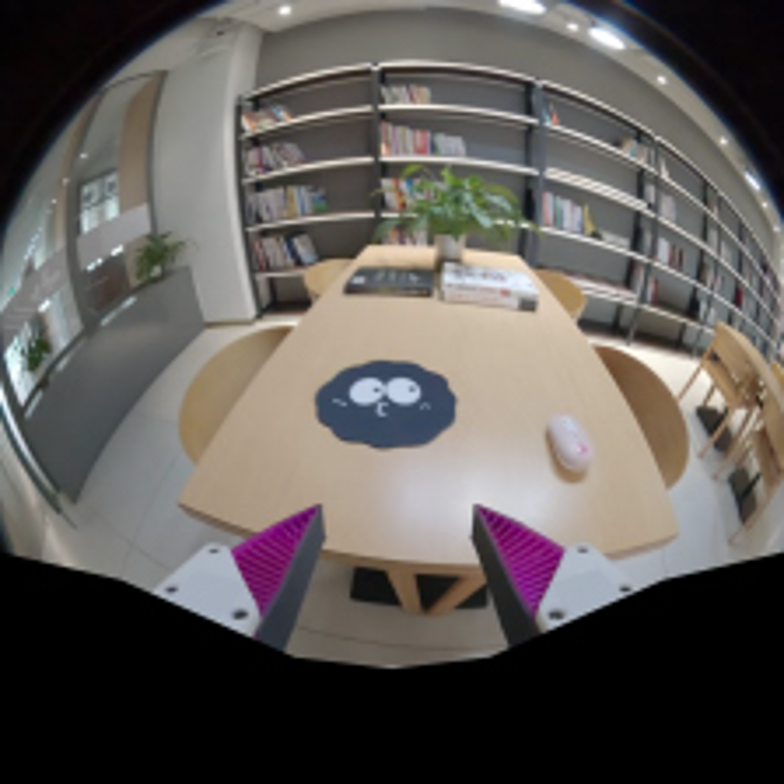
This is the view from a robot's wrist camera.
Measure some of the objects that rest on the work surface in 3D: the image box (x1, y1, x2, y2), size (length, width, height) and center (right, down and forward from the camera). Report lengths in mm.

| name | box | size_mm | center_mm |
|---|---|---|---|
| white computer mouse | [546, 416, 595, 472] | [85, 49, 36] | [243, 74, 369] |

